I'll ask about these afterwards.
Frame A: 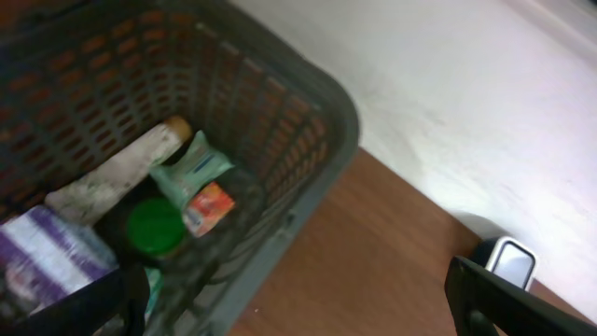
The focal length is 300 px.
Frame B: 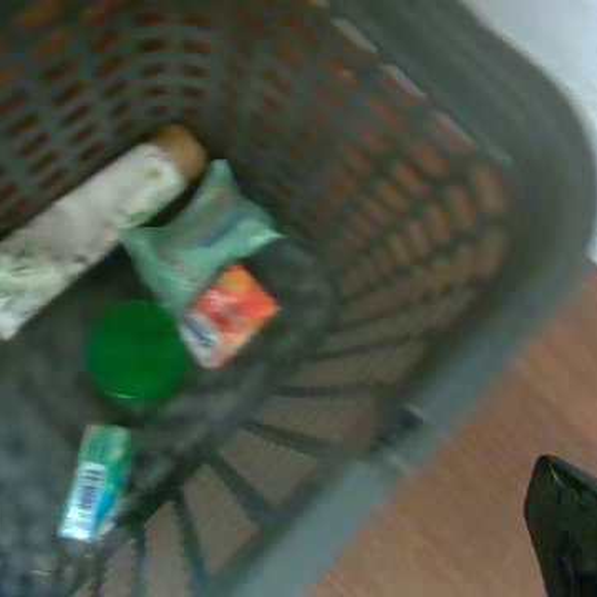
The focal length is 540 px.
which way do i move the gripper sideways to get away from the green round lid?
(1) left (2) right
(2)
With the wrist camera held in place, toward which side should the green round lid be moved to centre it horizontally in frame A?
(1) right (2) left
(1)
